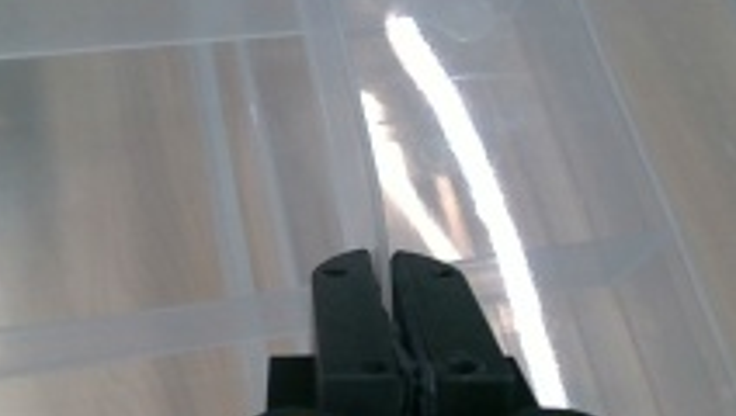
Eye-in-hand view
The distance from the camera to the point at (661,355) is 300 mm.
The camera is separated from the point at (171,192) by 295 mm.
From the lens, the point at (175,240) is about 287 mm away.
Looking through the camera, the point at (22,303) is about 262 mm away.
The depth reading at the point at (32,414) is 249 mm.
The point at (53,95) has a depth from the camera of 300 mm.
